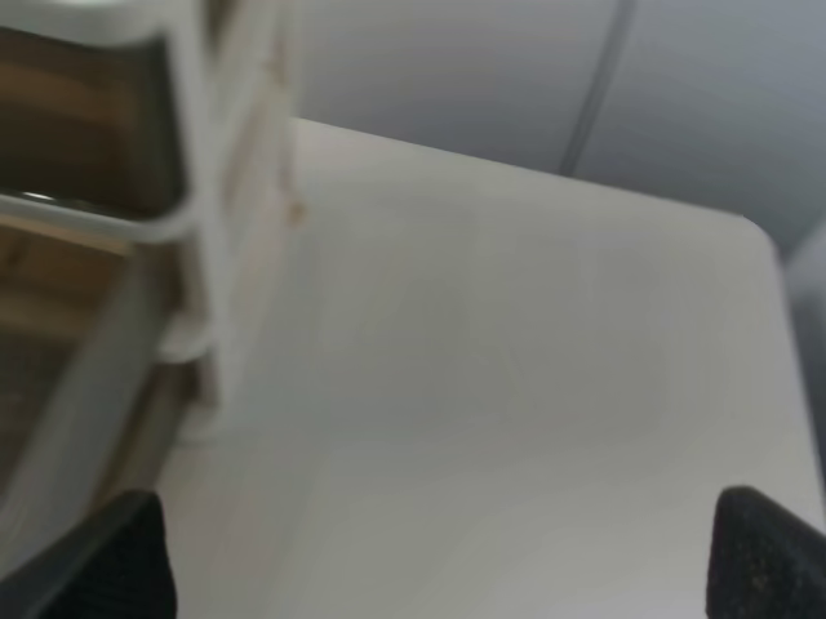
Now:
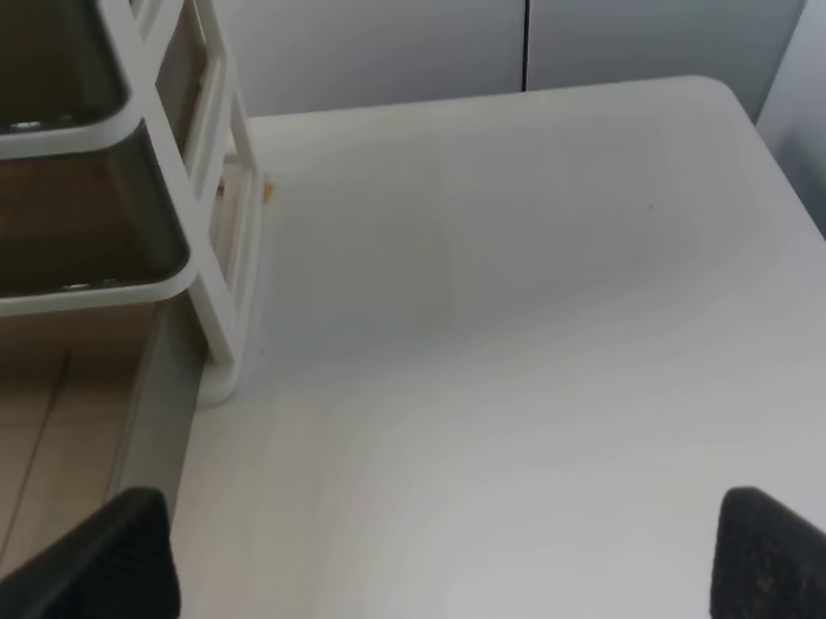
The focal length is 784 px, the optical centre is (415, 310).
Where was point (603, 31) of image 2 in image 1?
[668, 133]
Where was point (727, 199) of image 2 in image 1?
[732, 360]
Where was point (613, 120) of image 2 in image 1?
[650, 239]
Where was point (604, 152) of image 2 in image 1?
[632, 272]
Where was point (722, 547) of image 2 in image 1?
on the gripper
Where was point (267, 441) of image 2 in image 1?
[233, 497]
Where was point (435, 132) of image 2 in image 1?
[477, 197]
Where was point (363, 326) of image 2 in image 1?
[354, 397]
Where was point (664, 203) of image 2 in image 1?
[672, 346]
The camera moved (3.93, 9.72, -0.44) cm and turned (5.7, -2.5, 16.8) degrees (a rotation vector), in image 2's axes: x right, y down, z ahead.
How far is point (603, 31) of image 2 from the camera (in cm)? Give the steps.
In image 1: (668, 133)
Lens distortion: small
Without the rotation = (668, 133) rotated by (-5.7, 2.5, -16.8) degrees = (649, 141)
Parallax in y = 141 - 31 = 110 px
Pixels from centre = 141 - 310 = -169 px
Depth = (focal length * move down - pixels from centre * move ahead) / parallax = (784 * 9.72 - (-169) * (-0.44)) / 110 = (7620.48 - 74.36) / 110 = 7546.12 / 110 = 68.6 cm
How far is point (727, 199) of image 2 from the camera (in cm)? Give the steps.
In image 1: (732, 360)
Lens distortion: small
Without the rotation = (732, 360) rotated by (-5.7, 2.5, -16.8) degrees = (786, 338)
Parallax in y = 338 - 199 = 139 px
Pixels from centre = 338 - 310 = 28 px
Depth = (focal length * move down - pixels from centre * move ahead) / parallax = (784 * 9.72 - 28 * (-0.44)) / 139 = (7620.48 - (-12.32)) / 139 = 7632.8 / 139 = 54.9 cm
